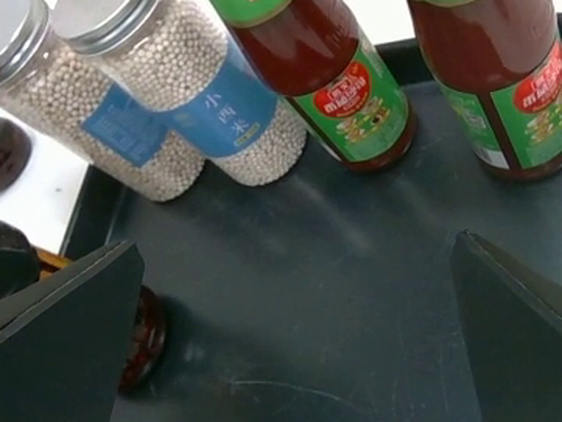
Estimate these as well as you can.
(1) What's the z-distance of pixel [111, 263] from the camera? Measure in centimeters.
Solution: Maybe 13.2 centimeters.
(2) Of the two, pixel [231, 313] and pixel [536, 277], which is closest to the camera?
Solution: That's pixel [536, 277].
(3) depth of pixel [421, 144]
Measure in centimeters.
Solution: Close to 33.2 centimeters.
